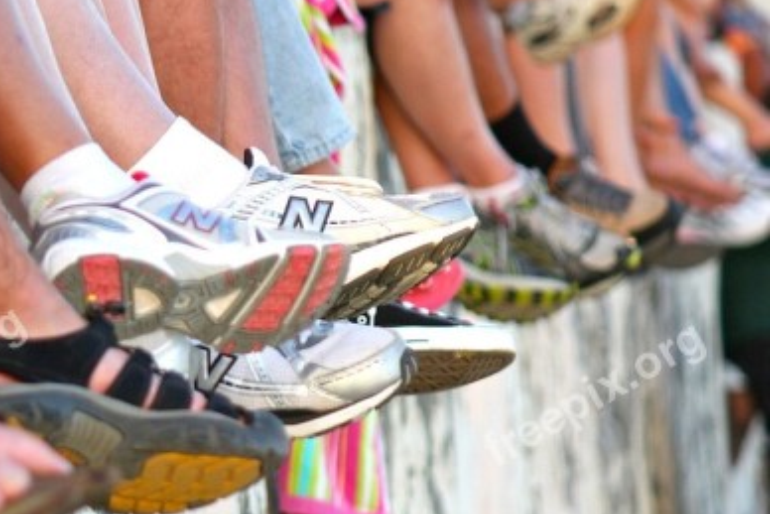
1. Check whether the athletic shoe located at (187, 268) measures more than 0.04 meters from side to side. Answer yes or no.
Yes.
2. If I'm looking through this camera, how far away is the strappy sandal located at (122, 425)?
2.1 meters.
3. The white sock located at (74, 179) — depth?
2.3 meters.
